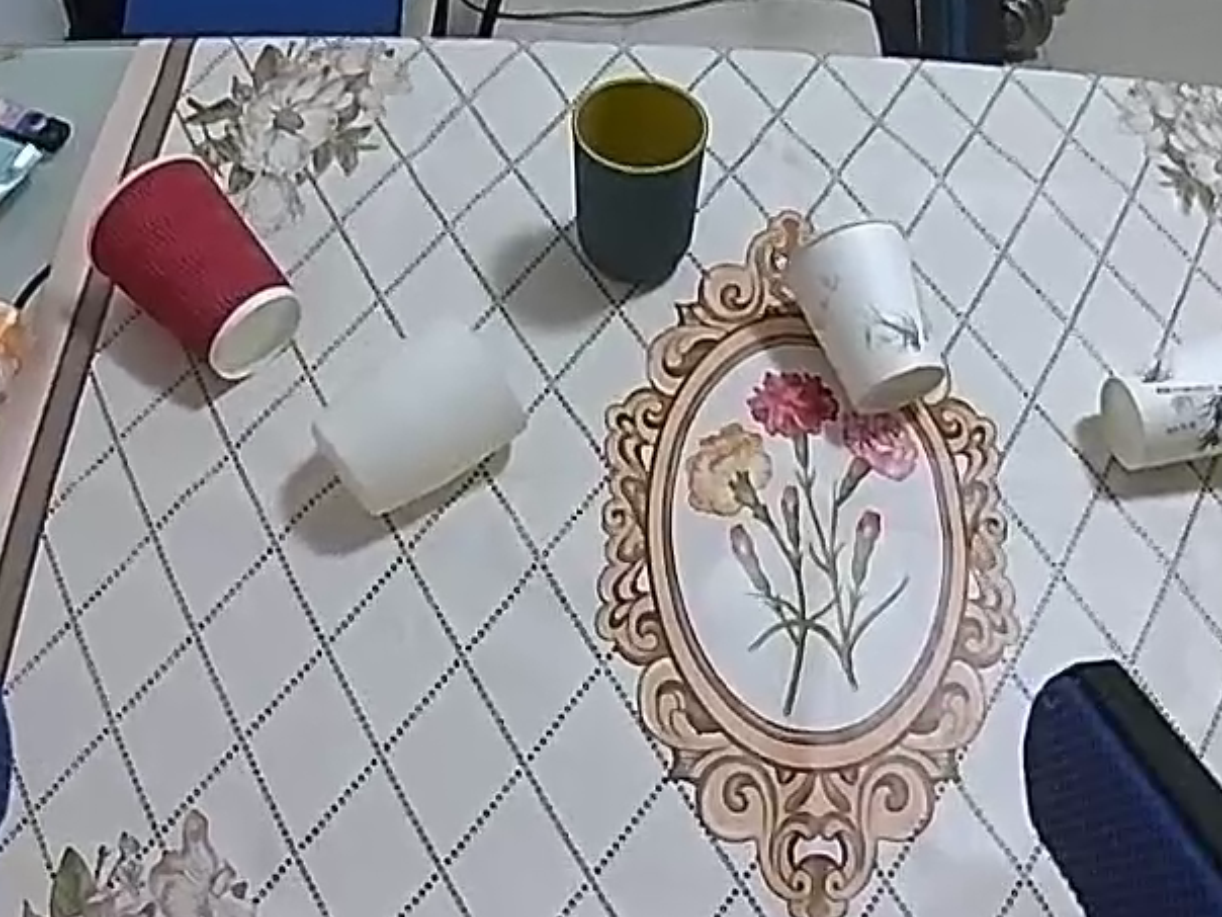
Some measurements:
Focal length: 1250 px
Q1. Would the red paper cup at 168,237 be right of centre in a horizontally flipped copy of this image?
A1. yes

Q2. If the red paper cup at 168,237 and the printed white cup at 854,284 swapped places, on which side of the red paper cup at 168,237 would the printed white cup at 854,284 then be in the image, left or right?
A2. left

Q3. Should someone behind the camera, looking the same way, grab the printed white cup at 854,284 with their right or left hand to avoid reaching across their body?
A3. right

